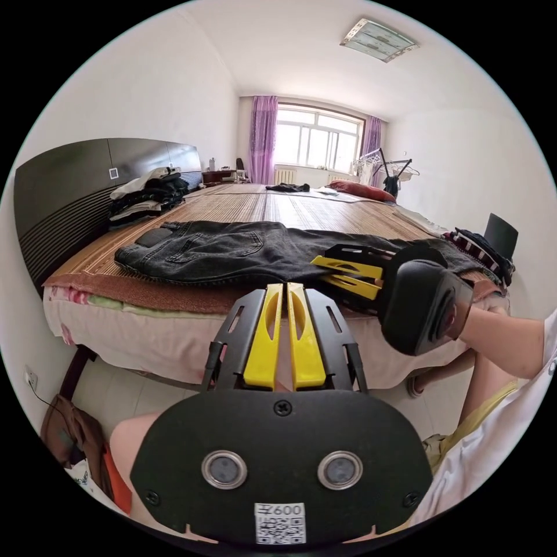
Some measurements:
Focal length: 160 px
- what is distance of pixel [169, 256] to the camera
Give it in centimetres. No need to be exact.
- ~41 cm
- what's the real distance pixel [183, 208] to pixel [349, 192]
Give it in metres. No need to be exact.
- ~2.12 m
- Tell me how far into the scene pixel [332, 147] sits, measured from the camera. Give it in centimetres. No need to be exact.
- ~437 cm
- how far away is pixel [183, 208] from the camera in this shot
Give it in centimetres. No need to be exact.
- ~105 cm
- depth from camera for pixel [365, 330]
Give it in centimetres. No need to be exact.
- ~34 cm
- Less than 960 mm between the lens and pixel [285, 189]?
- no
